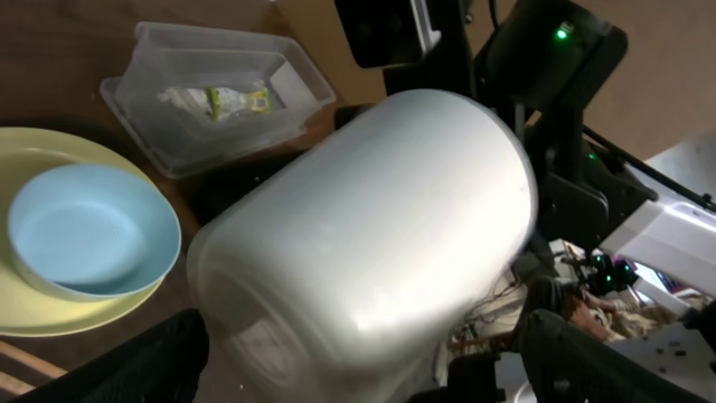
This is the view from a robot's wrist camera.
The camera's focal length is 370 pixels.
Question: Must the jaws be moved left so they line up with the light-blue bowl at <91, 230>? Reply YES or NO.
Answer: YES

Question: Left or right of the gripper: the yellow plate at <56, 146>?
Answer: left

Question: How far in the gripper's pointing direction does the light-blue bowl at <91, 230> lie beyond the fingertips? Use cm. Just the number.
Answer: 20.8

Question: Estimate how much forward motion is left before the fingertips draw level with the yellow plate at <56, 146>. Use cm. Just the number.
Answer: 24.4

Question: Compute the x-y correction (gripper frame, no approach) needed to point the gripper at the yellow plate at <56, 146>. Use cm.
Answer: 27.6 left, 2.6 down

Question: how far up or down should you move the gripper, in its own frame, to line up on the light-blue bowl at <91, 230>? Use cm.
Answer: 9.3 down

